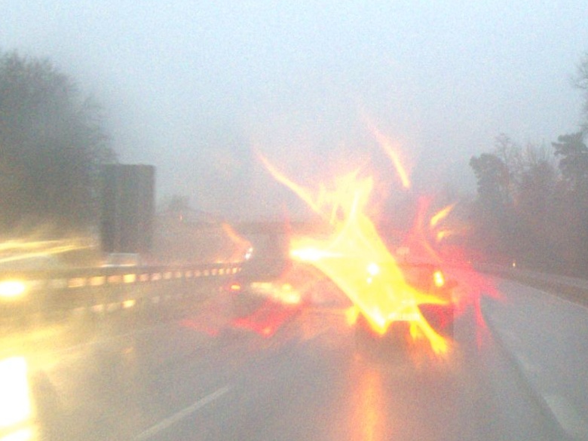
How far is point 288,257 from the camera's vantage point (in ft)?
93.1

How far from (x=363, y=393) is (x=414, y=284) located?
1.78 m

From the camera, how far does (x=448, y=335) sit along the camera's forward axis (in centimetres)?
1888

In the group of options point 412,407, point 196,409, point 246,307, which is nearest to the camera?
point 196,409

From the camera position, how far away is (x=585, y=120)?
4243 centimetres

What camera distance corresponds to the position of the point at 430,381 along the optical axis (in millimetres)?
18795

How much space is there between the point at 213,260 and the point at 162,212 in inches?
76.9

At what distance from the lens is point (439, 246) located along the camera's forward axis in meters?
18.9

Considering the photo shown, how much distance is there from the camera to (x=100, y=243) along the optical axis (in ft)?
96.5

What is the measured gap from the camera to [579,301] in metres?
42.6

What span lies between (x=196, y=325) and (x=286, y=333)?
2038 millimetres

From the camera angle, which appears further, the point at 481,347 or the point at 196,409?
the point at 481,347

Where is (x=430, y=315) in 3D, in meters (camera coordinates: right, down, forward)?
(2.12, 1.42, 18.98)

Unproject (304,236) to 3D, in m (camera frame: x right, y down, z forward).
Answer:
(0.26, 0.35, 28.51)

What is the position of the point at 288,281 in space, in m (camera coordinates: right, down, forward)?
(-0.12, 1.35, 28.35)

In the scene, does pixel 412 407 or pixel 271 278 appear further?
pixel 271 278

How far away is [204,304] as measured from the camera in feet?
92.8

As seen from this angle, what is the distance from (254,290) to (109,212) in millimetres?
3985

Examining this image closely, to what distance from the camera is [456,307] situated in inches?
741

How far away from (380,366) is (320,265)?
956cm

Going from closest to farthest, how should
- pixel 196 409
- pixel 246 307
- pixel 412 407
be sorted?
pixel 196 409 → pixel 412 407 → pixel 246 307

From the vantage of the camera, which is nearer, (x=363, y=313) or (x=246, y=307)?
(x=363, y=313)

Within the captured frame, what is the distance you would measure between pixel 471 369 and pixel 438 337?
69 cm
